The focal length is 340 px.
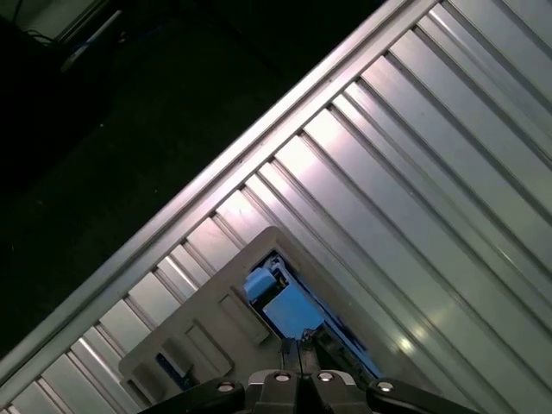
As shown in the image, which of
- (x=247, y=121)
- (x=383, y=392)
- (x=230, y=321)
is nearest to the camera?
(x=383, y=392)

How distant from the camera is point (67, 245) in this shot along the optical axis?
115.8cm

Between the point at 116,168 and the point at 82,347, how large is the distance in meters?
0.942

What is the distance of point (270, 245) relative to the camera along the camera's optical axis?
0.327 meters

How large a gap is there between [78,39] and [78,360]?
1.069 m

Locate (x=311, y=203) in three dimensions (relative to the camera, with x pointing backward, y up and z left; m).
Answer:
(-0.339, 0.007, -0.035)

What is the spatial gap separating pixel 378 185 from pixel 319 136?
0.248 ft

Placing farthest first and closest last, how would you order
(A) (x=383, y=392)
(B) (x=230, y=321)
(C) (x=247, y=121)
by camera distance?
(C) (x=247, y=121), (B) (x=230, y=321), (A) (x=383, y=392)

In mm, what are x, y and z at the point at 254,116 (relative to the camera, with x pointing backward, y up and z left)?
(-1150, 320, 75)

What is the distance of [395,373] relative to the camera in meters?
0.325

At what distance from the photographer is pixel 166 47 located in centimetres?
117.2

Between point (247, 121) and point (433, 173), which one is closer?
point (433, 173)

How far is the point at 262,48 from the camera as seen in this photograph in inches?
45.76

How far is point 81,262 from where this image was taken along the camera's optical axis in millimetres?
1153

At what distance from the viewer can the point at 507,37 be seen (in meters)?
0.339

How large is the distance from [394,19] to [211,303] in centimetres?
33.8

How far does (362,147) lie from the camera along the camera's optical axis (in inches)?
13.39

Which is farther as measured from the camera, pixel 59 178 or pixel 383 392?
pixel 59 178

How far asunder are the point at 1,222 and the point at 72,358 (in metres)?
1.117

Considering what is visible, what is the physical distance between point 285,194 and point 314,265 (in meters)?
0.075

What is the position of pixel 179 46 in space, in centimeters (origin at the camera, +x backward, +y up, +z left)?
(-117.1, 57.0, 33.3)

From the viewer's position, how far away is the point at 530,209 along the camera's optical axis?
13.09 inches
